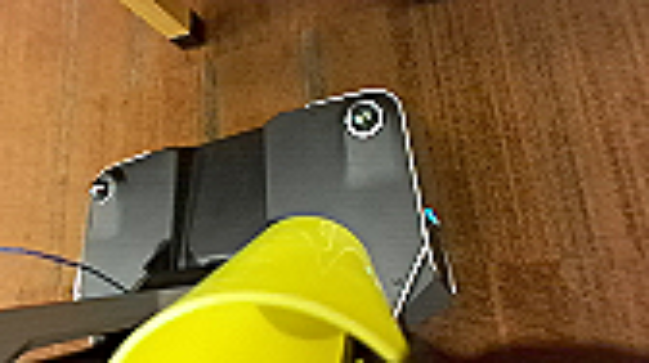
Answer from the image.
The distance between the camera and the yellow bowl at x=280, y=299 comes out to 9 cm.
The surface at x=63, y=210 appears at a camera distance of 115 cm.
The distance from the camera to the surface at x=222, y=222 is 59 cm.
